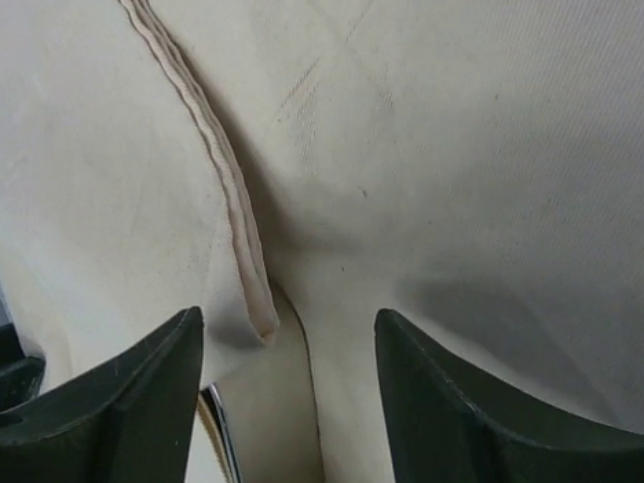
### the depth at the point at (113,25)? In cm, please. Leave out the unit.
19.1

### Estimate depth: the point at (446,253). In cm, please. Leave out the unit.
13.8

### Of the two, the point at (128,223) and the point at (183,76), which one is farther back?
point at (128,223)

### I'd like the distance from the camera to the point at (180,94). In cm, please. Leave out the unit.
17.8

### How far from the camera would you say the point at (271,282) is? In cm, please. Leave out the unit.
20.0

### Find the distance between the point at (311,355) and the camera. In cm, please. Leave out the unit.
20.2

